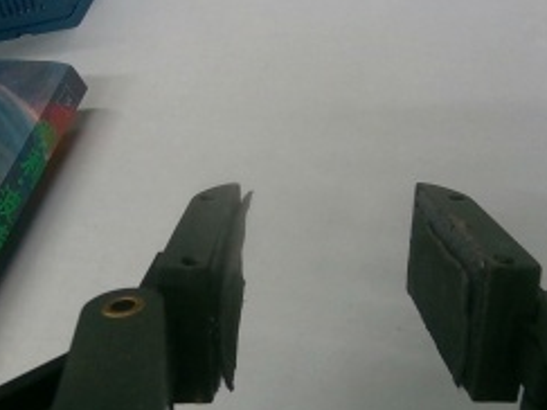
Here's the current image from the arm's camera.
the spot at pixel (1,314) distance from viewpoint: 190 mm
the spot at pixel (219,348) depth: 75 mm
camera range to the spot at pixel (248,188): 178 mm
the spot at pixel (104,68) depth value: 250 mm
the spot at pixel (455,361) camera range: 80 mm
